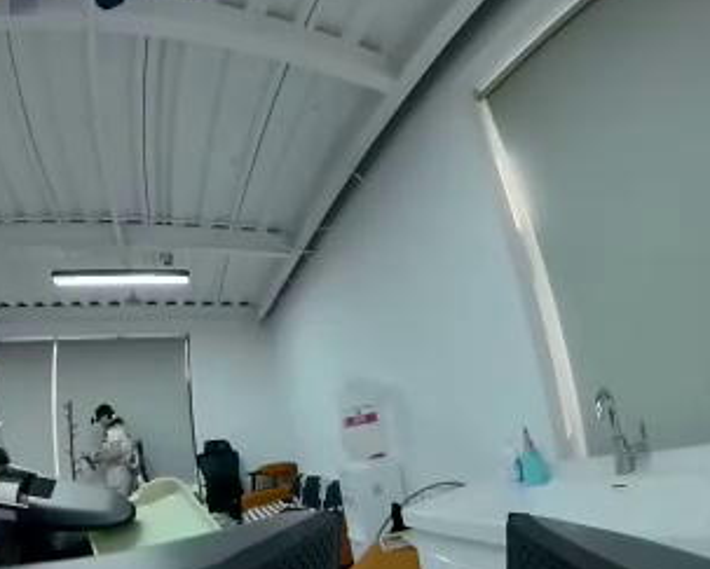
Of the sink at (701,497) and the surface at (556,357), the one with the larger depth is the surface at (556,357).
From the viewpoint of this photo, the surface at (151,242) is 282.1 centimeters away.
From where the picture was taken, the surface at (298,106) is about 207.8 centimeters away.
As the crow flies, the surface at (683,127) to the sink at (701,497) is 108.9 centimeters.
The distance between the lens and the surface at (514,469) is 99.6 centimeters.
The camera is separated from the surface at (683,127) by 81.7 centimeters.
